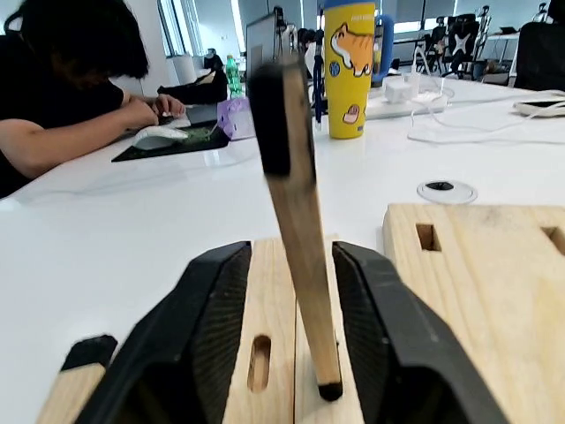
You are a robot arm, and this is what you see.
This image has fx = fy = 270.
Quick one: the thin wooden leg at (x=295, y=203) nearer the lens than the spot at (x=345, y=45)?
yes
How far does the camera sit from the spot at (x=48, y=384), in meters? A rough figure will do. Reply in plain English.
Measured from the camera, the spot at (x=48, y=384) is 0.16 meters away.
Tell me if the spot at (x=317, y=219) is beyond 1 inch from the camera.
yes
